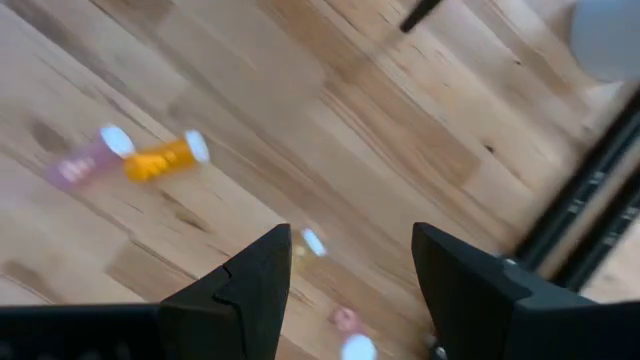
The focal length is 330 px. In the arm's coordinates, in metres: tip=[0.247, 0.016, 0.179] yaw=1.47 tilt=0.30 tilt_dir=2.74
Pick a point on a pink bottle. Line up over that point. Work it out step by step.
Pink bottle: pixel (98, 156)
Spot straight below the gripper: (319, 185)
Gap right in the picture ≈ -0.190 m
Gap up in the picture ≈ 0.027 m
Picture right, in the arm's axes = (cos(yaw), sin(yaw)) = (cos(1.47), sin(1.47)) = (0.101, 0.995)
Picture up, in the arm's axes = (-sin(yaw), cos(yaw)) = (-0.995, 0.101)
Move = gap right * picture right + gap up * picture up = -0.190 * (0.101, 0.995) + 0.027 * (-0.995, 0.101) = (-0.046, -0.186) m
Target = tip + move = (0.247, 0.016) + (-0.046, -0.186) = (0.201, -0.170) m
Length of the move = sqrt((-0.046)^2 + (-0.186)^2) = 0.192 m
Already lined up (within 0.02 m)? 0.192 >= 0.02, so no
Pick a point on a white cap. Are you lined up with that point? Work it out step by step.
White cap: pixel (194, 138)
Spot straight below the gripper: (319, 185)
Gap right in the picture ≈ -0.110 m
Gap up in the picture ≈ 0.043 m
Picture right, in the arm's axes = (cos(yaw), sin(yaw)) = (cos(1.47), sin(1.47)) = (0.101, 0.995)
Picture up, in the arm's axes = (-sin(yaw), cos(yaw)) = (-0.995, 0.101)
Move = gap right * picture right + gap up * picture up = -0.110 * (0.101, 0.995) + 0.043 * (-0.995, 0.101) = (-0.054, -0.105) m
Target = tip + move = (0.247, 0.016) + (-0.054, -0.105) = (0.193, -0.089) m
Length of the move = sqrt((-0.054)^2 + (-0.105)^2) = 0.118 m
Lined up (within 0.02 m)? 0.118 >= 0.02, so no
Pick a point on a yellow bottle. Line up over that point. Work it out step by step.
Yellow bottle: pixel (174, 156)
Spot straight below the gripper: (319, 185)
Gap right in the picture ≈ -0.125 m
Gap up in the picture ≈ 0.028 m
Picture right, in the arm's axes = (cos(yaw), sin(yaw)) = (cos(1.47), sin(1.47)) = (0.101, 0.995)
Picture up, in the arm's axes = (-sin(yaw), cos(yaw)) = (-0.995, 0.101)
Move = gap right * picture right + gap up * picture up = -0.125 * (0.101, 0.995) + 0.028 * (-0.995, 0.101) = (-0.040, -0.122) m
Target = tip + move = (0.247, 0.016) + (-0.040, -0.122) = (0.207, -0.106) m
Length of the move = sqrt((-0.040)^2 + (-0.122)^2) = 0.128 m
Already lined up (within 0.02 m)? 0.128 >= 0.02, so no
